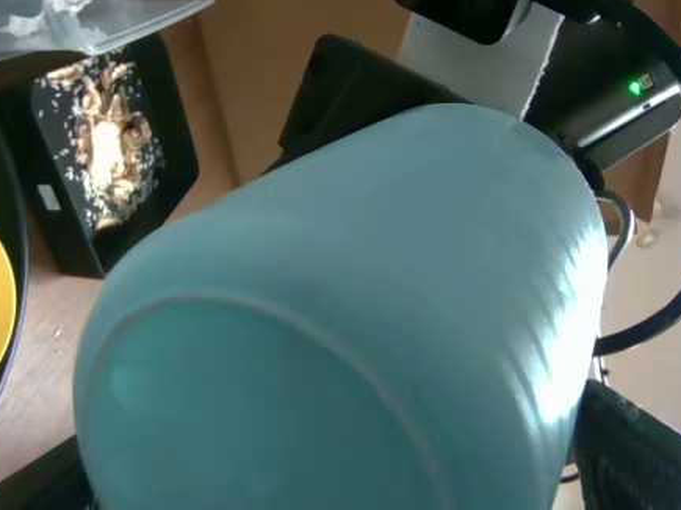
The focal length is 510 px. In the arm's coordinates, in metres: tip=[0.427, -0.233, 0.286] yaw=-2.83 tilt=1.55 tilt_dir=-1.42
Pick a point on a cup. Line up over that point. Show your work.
Cup: pixel (345, 291)
Spot straight below the gripper: left of the picture
Error right in the picture ≈ -0.048 m (measured parallel to the ground, though from here the point appears right of the landing spot)
Error up in the picture ≈ -0.020 m
Picture right, in the arm's axes = (cos(yaw), sin(yaw)) = (cos(-2.83), sin(-2.83)) = (-0.952, -0.307)
Picture up, in the arm's axes = (-sin(yaw), cos(yaw)) = (0.307, -0.952)
Move = error right × picture right + error up × picture up = -0.048 × (-0.952, -0.307) + (-0.020) × (0.307, -0.952) = (0.040, 0.034) m
Goal = tip + move = (0.427, -0.233) + (0.040, 0.034) = (0.467, -0.199) m
Length of the move = √(0.040² + 0.034²) = 0.052 m
Lined up before the move (within 0.02 m)? 0.052 ≥ 0.02, so no
